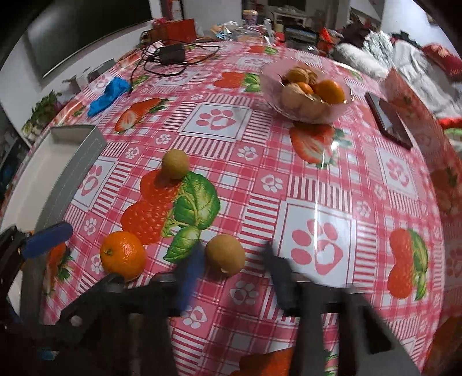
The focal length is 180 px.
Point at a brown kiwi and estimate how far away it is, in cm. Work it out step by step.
Position in the image: (225, 254)
Opposite edges: (209, 264), (242, 246)
Span in the image = √((242 - 209)² + (264 - 246)²) = 38 px
True span ≈ 2.4 cm
Depth = focal length · true span / span in the image = 180 · 2.4 / 38 = 11.4 cm
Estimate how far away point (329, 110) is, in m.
0.158
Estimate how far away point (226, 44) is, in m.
0.393
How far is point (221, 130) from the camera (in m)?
0.187
